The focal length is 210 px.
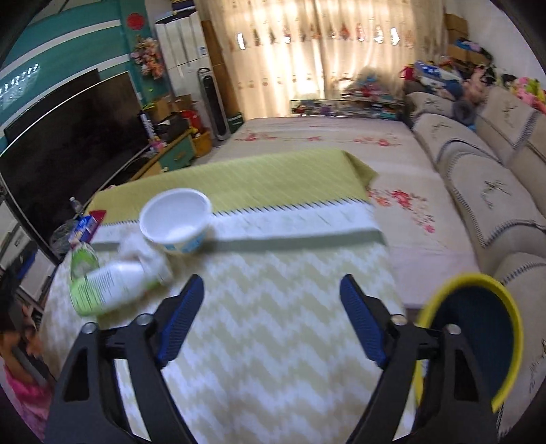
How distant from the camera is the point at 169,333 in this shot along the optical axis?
6.5cm

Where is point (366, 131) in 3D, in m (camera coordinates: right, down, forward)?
(0.852, -0.823, 1.617)

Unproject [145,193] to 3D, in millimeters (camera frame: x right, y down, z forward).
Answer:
(-254, -61, 367)

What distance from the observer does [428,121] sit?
114.6 cm

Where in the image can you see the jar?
(82, 261)

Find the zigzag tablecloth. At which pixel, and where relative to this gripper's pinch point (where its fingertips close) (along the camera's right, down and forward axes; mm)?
(273, 359), offset (0, 83, 29)

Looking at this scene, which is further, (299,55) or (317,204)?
(299,55)

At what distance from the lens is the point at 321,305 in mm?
186

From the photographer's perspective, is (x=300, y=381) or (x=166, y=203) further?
(x=166, y=203)

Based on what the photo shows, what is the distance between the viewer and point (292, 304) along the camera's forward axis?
0.633ft

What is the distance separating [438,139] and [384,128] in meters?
0.73

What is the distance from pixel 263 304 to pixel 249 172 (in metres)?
0.21

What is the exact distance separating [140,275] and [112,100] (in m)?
1.95

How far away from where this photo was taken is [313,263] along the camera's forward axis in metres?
0.22

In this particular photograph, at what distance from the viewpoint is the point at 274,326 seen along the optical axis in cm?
18.0

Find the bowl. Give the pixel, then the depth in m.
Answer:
(176, 220), 0.251 m

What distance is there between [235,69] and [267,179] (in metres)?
2.64

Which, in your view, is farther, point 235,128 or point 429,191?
point 235,128

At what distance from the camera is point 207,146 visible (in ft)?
7.07

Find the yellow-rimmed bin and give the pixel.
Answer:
[477, 338]

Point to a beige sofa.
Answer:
[484, 177]

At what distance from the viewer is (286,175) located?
12.54 inches
